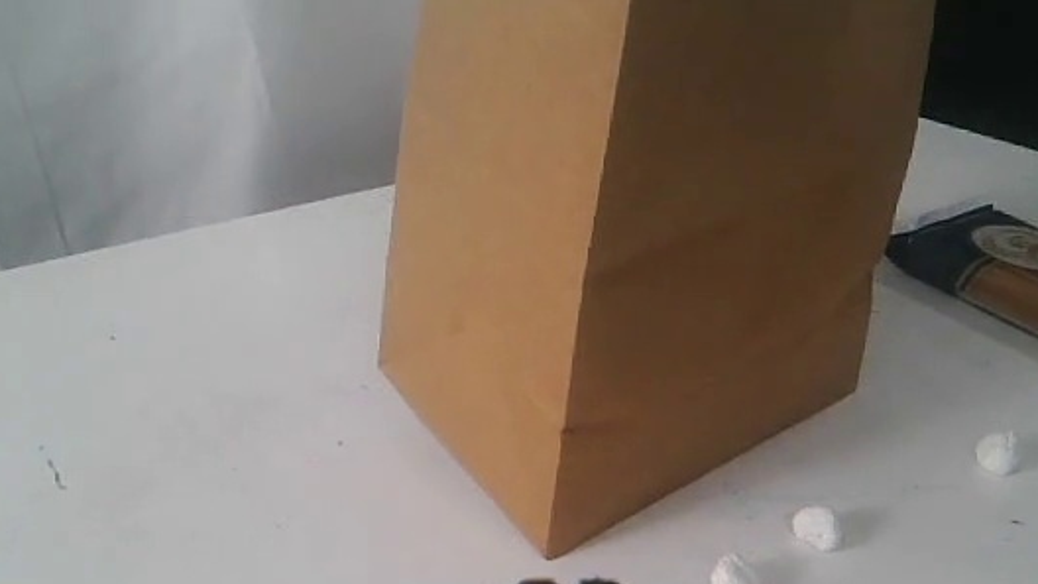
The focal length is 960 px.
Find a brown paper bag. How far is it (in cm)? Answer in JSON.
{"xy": [655, 156], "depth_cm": 29.9}
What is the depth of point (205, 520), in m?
0.423
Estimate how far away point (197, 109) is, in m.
0.757
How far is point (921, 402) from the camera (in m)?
0.499
